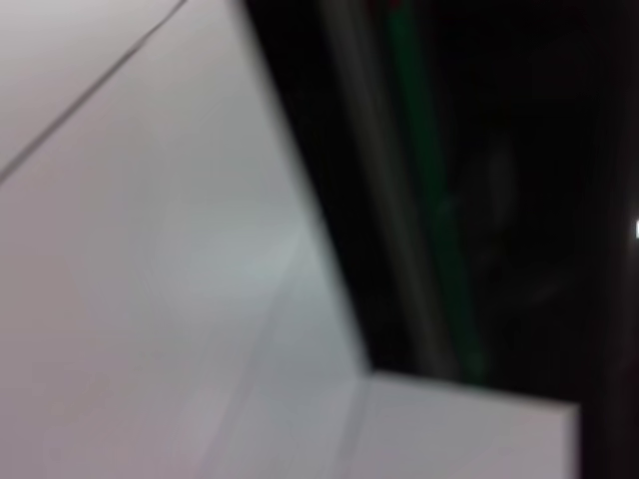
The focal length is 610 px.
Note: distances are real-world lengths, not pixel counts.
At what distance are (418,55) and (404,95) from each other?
0.481ft

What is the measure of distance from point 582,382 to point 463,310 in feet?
2.804

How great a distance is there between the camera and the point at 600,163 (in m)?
2.271

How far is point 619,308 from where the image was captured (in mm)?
2646

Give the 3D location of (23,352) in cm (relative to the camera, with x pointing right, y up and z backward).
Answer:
(-21.4, -8.1, -45.3)

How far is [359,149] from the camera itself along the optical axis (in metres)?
2.138

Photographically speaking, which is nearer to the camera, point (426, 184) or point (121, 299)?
point (121, 299)

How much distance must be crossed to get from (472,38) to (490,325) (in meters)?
1.412

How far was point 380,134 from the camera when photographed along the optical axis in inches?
80.96

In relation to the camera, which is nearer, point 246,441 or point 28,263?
point 28,263

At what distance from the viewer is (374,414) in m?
1.116

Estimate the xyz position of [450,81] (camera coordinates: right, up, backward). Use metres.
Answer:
(0.503, 0.595, -2.244)

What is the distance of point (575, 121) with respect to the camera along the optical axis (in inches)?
86.80

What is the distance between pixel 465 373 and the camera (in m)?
2.788

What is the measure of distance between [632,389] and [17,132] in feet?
10.166

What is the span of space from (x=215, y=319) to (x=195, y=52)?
298mm

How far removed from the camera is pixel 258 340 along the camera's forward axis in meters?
0.777

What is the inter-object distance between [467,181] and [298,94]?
0.800m

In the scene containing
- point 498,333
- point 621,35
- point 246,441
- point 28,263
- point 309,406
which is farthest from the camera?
point 498,333

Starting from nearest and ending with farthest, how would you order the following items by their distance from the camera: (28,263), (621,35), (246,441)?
(28,263), (246,441), (621,35)

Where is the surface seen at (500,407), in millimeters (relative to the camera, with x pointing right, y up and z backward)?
(341, -301, -1118)

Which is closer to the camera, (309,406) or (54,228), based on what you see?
(54,228)

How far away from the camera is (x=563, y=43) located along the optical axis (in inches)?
81.07
